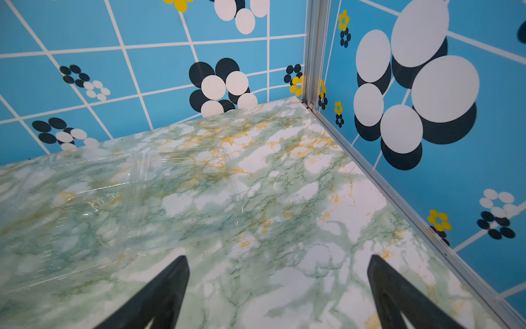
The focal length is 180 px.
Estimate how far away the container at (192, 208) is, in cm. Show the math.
Physical span ≈ 14.3 cm
Edge pixels: (142, 204), (232, 179)
Span in the image = sqrt((232 - 142)^2 + (204 - 179)^2) = 93 px
Depth = focal length * physical span / span in the image = 180 * 14.3 / 93 = 27.7 cm
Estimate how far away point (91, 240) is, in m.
0.249
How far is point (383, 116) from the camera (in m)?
0.350
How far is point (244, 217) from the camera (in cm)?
26.8
